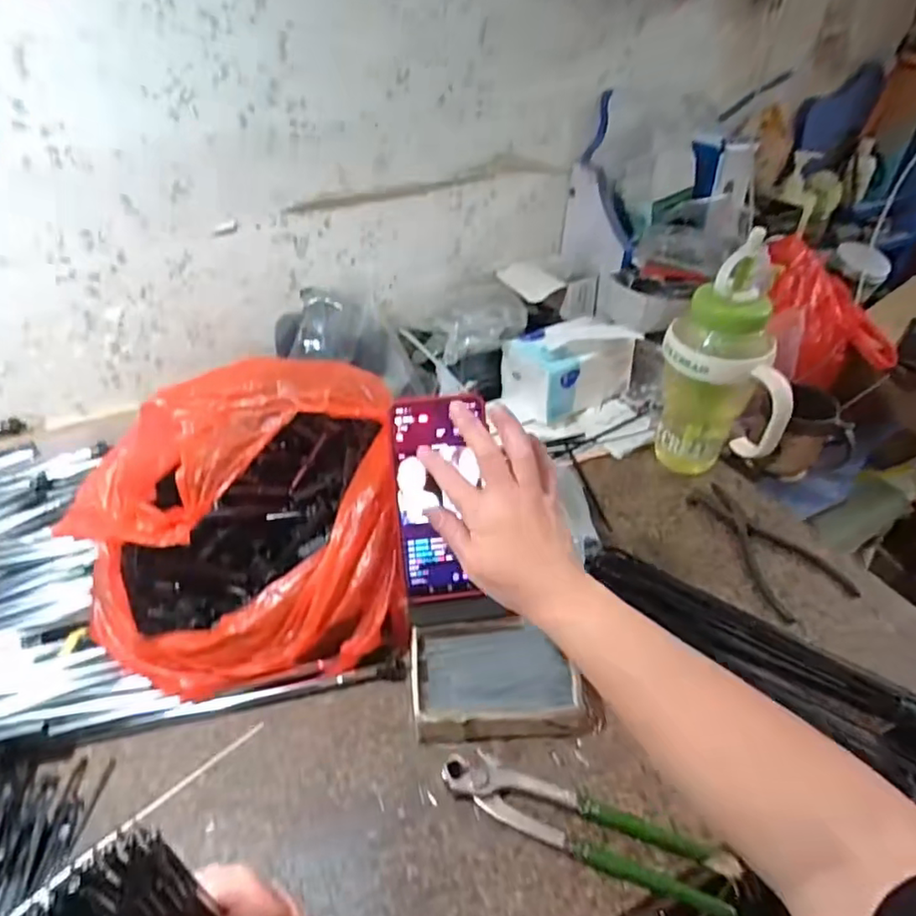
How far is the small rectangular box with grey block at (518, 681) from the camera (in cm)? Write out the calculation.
Edges: (411, 707), (598, 699)
Physical size ~ 14.8 cm
Apparent size = sqrt((598 - 411)**2 + (707 - 699)**2) = 187 px
Focal length ~ 610 px
Depth = focal length * physical size / apparent size = 610 * 14.8 / 187 = 48.3 cm
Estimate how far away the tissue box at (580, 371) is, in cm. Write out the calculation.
Edges: (501, 388), (642, 338)
Physical size ~ 18.7 cm
Apparent size = sqrt((642 - 501)**2 + (388 - 338)**2) = 150 px
Depth = focal length * physical size / apparent size = 610 * 18.7 / 150 = 76.0 cm
